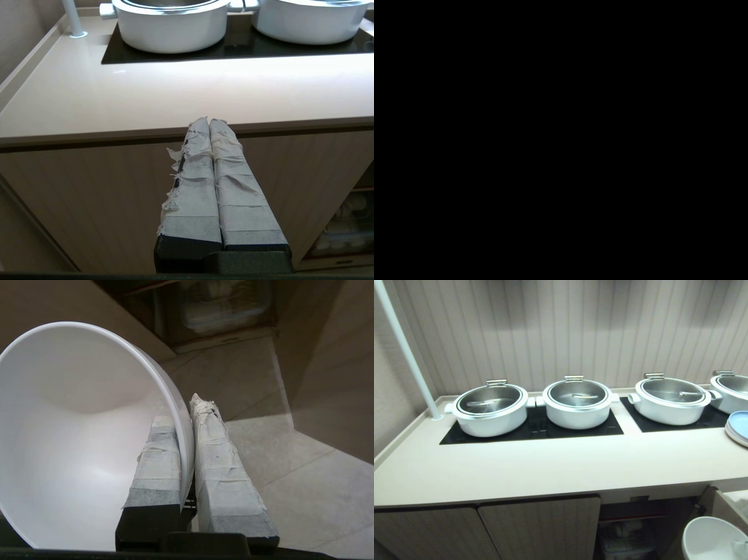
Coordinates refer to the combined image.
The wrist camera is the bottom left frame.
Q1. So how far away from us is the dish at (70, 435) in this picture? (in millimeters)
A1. 168 mm

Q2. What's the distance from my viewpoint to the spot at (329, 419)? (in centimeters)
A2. 66.5 cm

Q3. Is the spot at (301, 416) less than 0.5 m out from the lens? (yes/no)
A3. no

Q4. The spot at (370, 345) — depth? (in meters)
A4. 0.408 m

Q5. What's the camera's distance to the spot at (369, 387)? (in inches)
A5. 17.4 in

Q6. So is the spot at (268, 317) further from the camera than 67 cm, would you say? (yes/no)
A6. yes

